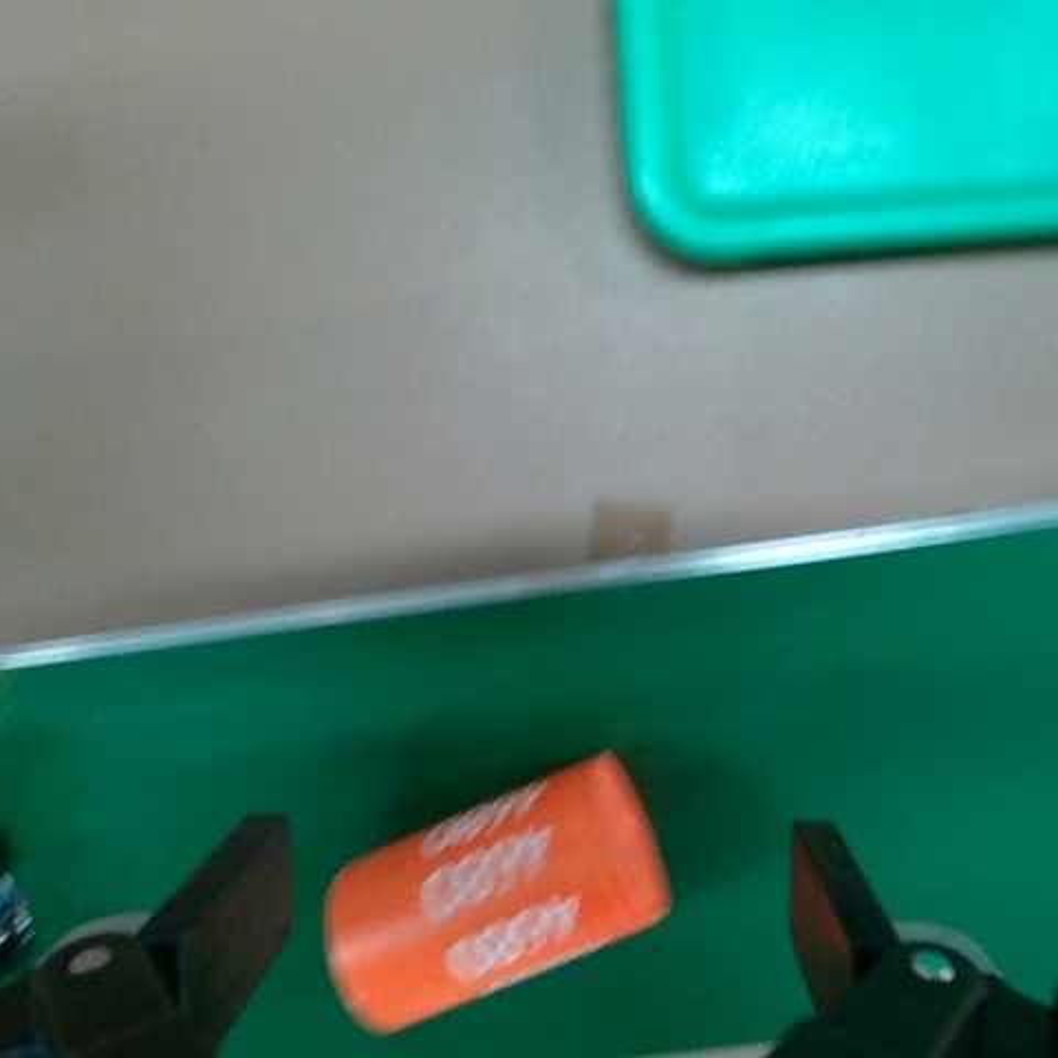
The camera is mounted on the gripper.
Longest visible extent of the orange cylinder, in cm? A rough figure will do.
It measures roughly 8 cm.
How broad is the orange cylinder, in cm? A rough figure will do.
Close to 4 cm.
